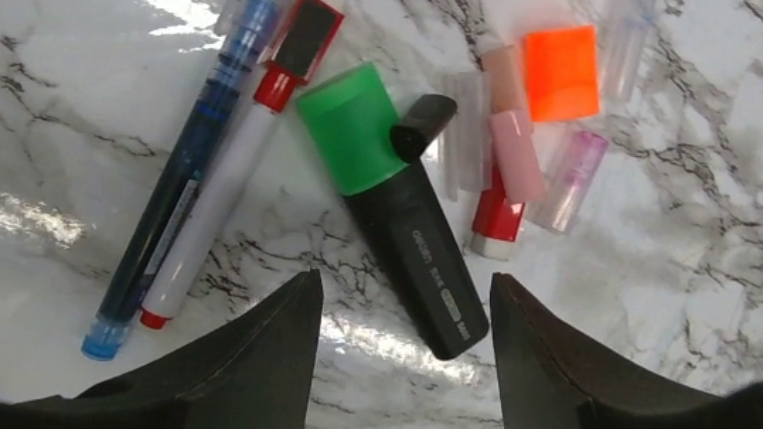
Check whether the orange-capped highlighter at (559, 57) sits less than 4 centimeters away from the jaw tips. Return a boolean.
False
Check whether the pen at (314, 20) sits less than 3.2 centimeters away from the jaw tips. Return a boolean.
False
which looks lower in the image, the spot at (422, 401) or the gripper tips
The spot at (422, 401)
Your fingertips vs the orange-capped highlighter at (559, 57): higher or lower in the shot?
Lower
